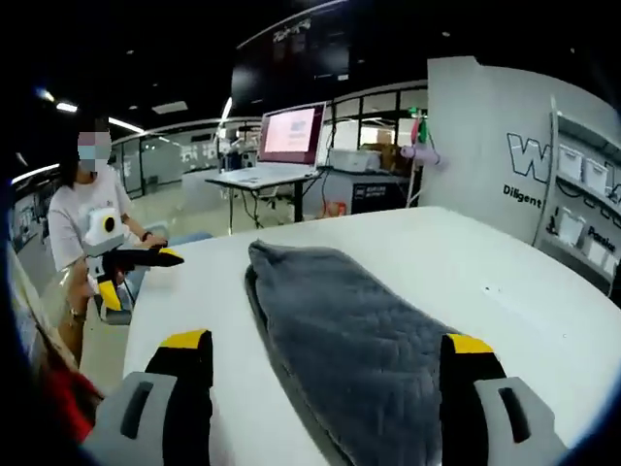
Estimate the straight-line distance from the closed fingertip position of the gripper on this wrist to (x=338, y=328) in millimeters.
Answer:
77

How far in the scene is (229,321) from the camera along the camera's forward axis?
23.6cm

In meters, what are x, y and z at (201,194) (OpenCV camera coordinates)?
(-2.058, -0.814, 2.990)

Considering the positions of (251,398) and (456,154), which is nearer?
(251,398)

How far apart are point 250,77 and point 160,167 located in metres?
5.88

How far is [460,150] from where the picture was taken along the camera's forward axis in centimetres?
191.1

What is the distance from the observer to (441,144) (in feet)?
6.73

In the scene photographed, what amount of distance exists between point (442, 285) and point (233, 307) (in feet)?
1.16

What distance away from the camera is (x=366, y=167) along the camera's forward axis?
2.30 metres

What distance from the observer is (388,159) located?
246.9 centimetres

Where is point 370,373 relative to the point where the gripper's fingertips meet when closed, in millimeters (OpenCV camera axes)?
(29, 55, 17)

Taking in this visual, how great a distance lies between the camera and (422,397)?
0.11 m

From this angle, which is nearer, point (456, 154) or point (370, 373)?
point (370, 373)

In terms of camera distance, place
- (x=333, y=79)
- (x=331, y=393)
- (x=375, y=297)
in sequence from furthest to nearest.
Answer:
(x=333, y=79)
(x=375, y=297)
(x=331, y=393)

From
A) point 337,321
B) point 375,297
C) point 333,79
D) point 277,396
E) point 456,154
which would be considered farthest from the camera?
point 456,154

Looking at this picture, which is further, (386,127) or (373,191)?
(386,127)

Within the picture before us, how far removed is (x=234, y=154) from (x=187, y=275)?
4.16 meters

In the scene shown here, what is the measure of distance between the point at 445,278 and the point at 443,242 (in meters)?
0.21

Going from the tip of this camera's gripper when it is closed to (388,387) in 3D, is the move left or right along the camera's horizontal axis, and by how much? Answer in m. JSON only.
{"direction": "right", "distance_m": 0.042}

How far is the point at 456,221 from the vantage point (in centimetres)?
71.3

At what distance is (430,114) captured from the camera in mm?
1994

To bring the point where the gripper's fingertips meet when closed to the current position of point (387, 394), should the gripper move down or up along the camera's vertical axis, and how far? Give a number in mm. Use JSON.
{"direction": "down", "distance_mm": 64}

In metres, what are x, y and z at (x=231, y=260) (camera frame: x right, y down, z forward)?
(-0.179, 0.036, 0.376)

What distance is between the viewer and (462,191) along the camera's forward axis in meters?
2.06

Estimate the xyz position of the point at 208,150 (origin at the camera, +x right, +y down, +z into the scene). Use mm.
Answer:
(-3317, -2661, 4865)

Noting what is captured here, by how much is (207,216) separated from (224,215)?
1.102 ft

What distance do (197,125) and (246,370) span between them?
21.341 feet
